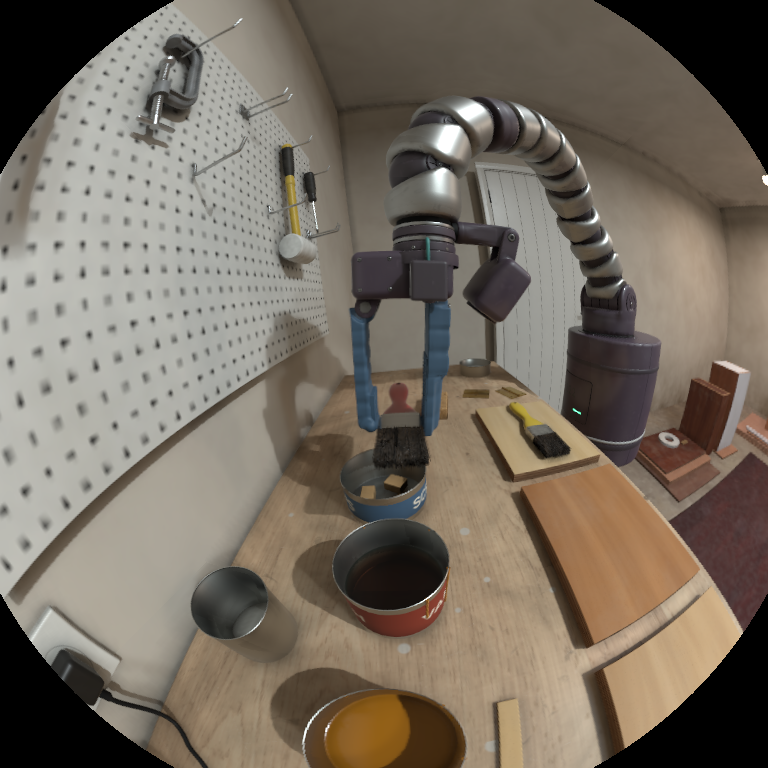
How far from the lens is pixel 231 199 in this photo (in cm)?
28.7

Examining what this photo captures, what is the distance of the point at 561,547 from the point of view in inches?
8.38

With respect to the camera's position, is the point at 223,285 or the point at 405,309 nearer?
the point at 223,285

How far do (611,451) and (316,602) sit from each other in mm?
725

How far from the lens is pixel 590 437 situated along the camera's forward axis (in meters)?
0.530

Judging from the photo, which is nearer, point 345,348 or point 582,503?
point 582,503

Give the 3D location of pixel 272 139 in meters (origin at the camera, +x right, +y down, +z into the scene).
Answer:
(-0.253, -0.554, 0.374)

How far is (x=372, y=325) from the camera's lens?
169.2 cm

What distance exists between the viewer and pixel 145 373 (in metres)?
0.172

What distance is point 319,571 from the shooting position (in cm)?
25.7

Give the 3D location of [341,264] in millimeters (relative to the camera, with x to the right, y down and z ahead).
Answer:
(-206, -580, 1179)

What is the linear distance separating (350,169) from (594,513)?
6.588ft

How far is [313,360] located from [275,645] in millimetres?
666

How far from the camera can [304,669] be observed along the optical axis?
5.25 inches

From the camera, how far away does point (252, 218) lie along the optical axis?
0.356 metres

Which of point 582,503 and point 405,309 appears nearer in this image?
point 582,503

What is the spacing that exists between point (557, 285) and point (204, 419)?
75.87 inches

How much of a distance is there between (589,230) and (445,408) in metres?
0.536

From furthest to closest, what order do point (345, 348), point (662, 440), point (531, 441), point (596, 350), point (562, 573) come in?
point (662, 440) → point (345, 348) → point (596, 350) → point (531, 441) → point (562, 573)

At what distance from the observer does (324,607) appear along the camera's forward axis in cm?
20.8

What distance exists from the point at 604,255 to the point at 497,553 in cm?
63.7

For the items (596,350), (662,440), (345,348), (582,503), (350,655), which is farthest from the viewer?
(662,440)

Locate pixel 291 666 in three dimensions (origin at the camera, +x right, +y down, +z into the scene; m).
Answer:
(-0.088, 0.270, 0.135)
